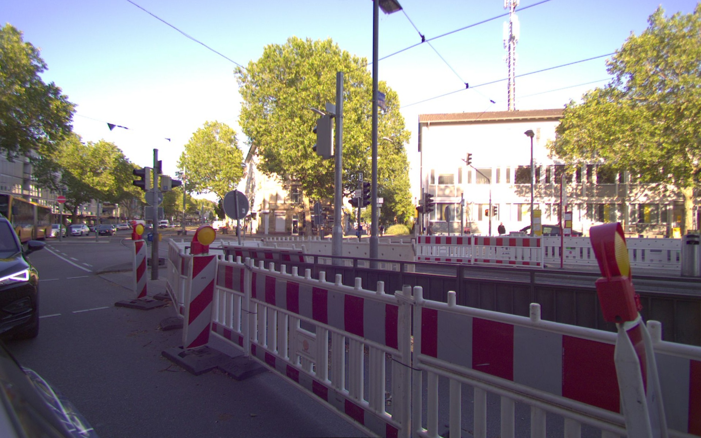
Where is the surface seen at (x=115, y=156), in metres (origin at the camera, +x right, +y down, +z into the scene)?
(-44.53, -11.61, 70.64)

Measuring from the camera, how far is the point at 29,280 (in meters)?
4.36

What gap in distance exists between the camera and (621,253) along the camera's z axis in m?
11.2

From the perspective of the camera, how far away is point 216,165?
57.3 metres

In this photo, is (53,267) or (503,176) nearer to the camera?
(53,267)

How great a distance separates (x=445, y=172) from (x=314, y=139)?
115ft

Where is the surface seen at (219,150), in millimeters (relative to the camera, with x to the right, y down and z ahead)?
(-20133, -10484, 58244)

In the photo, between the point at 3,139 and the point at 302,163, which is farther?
the point at 3,139

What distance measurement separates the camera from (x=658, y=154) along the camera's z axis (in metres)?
27.1

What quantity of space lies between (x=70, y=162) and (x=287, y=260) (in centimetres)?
7401

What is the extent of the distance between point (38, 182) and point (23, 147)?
106 feet

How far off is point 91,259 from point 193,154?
165ft

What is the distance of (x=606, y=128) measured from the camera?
26567 mm

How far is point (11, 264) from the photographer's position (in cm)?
430

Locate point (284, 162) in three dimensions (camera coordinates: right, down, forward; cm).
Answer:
(-597, -533, 3595)

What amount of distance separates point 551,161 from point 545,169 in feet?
3.07

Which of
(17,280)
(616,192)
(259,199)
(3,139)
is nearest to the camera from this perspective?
(17,280)

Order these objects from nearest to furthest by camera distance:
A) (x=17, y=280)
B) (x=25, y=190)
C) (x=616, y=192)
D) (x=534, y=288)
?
(x=17, y=280), (x=534, y=288), (x=616, y=192), (x=25, y=190)

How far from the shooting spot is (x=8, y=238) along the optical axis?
5186mm

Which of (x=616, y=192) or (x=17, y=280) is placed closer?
(x=17, y=280)

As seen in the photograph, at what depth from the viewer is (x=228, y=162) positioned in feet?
193

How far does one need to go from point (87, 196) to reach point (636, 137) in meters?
74.2

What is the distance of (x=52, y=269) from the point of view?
39.6 feet
